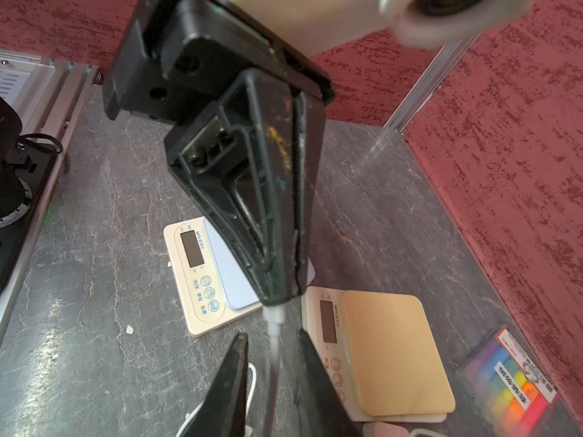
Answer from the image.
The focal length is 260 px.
Question: Can you see if the scale located at column 218, row 297 is left of the fingertips? Return a boolean.
Answer: true

Question: What's the approach distance from the fingertips to the scale located at column 218, row 297, in cm? No need to be exact. Say it as you would aloud.
Answer: seventeen centimetres

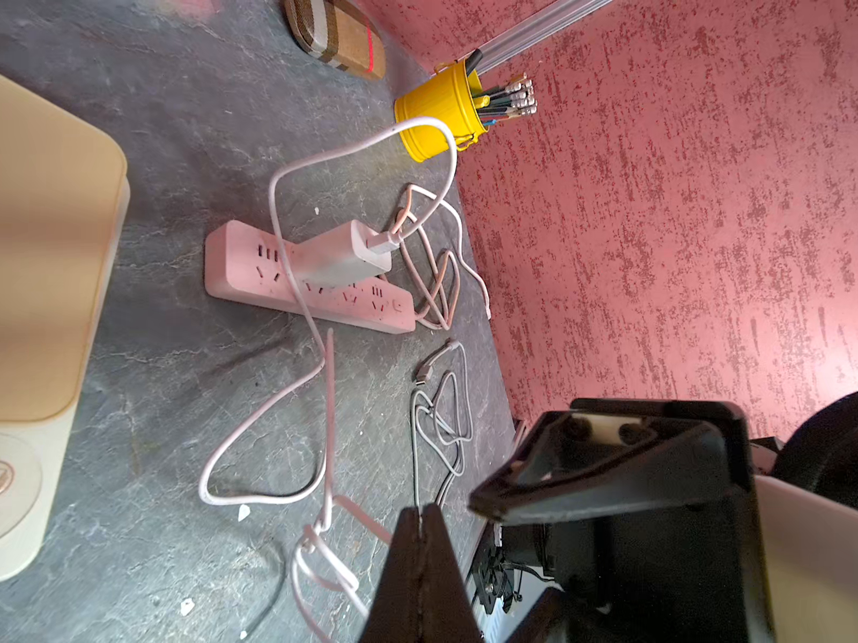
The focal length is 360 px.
Question: Can you see if the pink power strip is left of the fingertips? Return a boolean.
Answer: true

Question: What's the approach distance from the fingertips to the pink power strip, in cm? No need to be exact. Say it as you would aloud.
Answer: fifteen centimetres

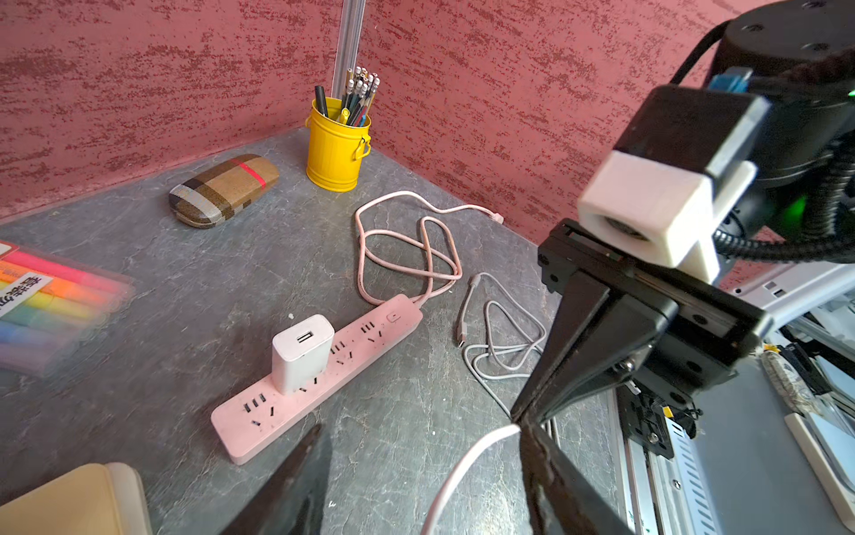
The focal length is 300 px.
Question: Can you see if the power strip located at column 250, row 420 is left of the fingertips? Return a boolean.
Answer: true

Question: What's the approach distance from the fingertips to the power strip located at column 250, row 420, in cm? No need to be exact. Say it as you would aloud.
Answer: ten centimetres

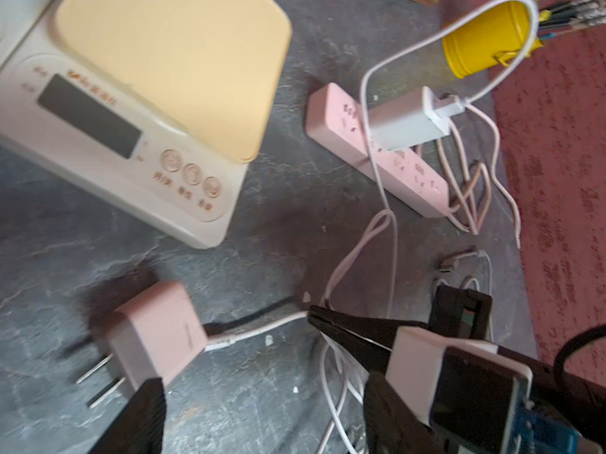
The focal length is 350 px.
Question: Can you see if the pink power strip is left of the fingertips? Return a boolean.
Answer: false

Question: What's the approach distance from the fingertips to the pink power strip, in cm? No need to be exact. Say it as you would aloud.
Answer: twenty-seven centimetres

